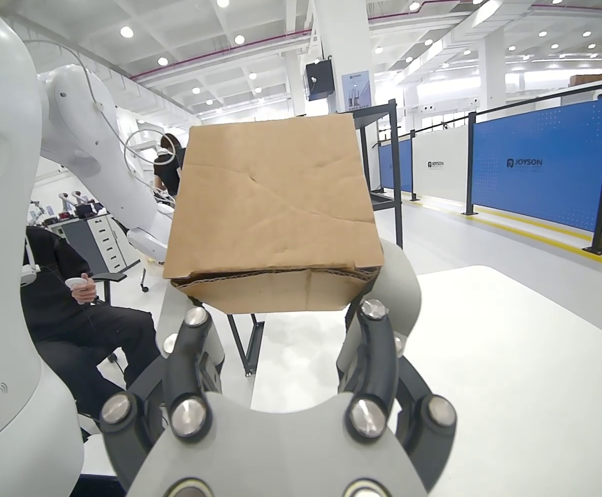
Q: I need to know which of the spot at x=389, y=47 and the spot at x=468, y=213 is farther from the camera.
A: the spot at x=389, y=47
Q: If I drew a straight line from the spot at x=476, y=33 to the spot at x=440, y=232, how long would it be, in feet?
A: 16.3 ft
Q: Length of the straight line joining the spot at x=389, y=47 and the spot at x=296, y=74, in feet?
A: 7.2 ft
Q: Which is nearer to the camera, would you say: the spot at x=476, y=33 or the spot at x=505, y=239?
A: the spot at x=505, y=239
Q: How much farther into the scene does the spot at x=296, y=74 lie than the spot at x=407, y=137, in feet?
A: 5.6 ft
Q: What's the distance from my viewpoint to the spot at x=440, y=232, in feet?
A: 8.1 ft
